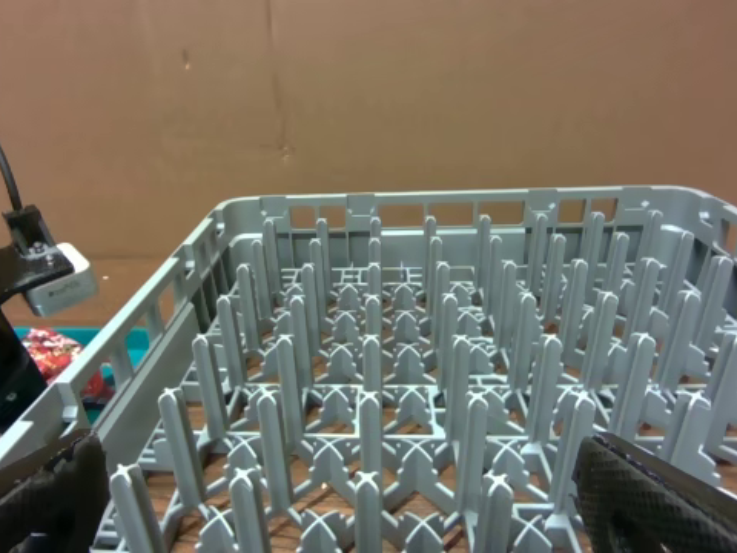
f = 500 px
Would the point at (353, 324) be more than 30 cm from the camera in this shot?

Yes.

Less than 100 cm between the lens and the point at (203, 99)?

Yes.

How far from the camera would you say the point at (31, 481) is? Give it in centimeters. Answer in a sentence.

The camera sees the point at (31, 481) at a depth of 7.0 cm.

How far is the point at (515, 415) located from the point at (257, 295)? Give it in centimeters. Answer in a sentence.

The vector from the point at (515, 415) to the point at (257, 295) has a length of 25.1 cm.

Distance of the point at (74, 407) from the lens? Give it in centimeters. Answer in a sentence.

Looking through the camera, the point at (74, 407) is about 25.4 cm away.

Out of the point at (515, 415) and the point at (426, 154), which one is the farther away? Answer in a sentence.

Depth comparison of the point at (515, 415) and the point at (426, 154): the farther is the point at (426, 154).

